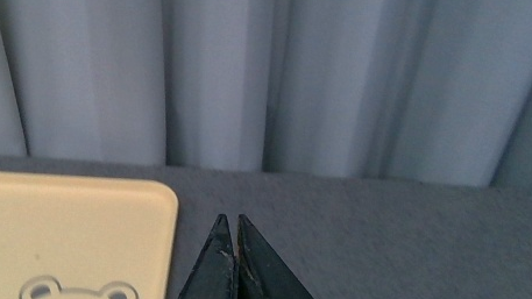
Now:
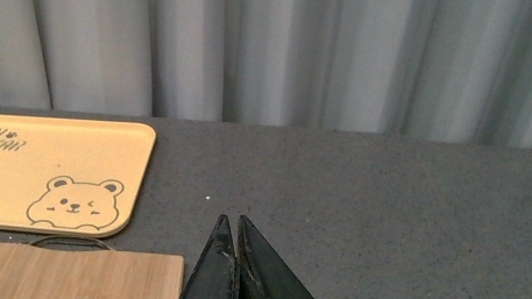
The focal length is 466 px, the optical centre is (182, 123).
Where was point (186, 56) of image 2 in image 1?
[217, 84]
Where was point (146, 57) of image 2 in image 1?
[159, 86]
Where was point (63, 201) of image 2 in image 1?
out of view
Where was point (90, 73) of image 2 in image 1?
[80, 109]
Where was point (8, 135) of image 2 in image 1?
out of view
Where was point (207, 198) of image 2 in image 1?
out of view
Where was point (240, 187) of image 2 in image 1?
[313, 292]
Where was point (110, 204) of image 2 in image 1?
out of view
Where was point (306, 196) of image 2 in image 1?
out of view
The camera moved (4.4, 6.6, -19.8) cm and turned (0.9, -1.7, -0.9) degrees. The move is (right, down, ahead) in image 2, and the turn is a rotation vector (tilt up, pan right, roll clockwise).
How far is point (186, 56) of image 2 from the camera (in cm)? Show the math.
Same point in image 1: (217, 84)
Lens distortion: small
Corrected for the turn = (217, 84) rotated by (-0.9, 1.7, 0.9) degrees = (231, 92)
Shift in x = 231 - 186 = 45 px
Pixels from centre = 231 - 182 = 49 px
Depth = (focal length * move right - pixels from centre * move ahead) / shift = (466 * 4.4 - 49 * (-19.8)) / 45 = (2050.4 - (-970.2)) / 45 = 3020.6 / 45 = 67.1 cm
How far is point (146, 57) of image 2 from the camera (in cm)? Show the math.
Same point in image 1: (159, 86)
Lens distortion: small
Corrected for the turn = (159, 86) rotated by (-0.9, 1.7, 0.9) degrees = (173, 93)
Shift in y = 93 - 57 = 36 px
Pixels from centre = 93 - 123 = -30 px
Depth = (focal length * move down - pixels from centre * move ahead) / shift = (466 * 6.6 - (-30) * (-19.8)) / 36 = (3075.6 - 594) / 36 = 2481.6 / 36 = 68.9 cm
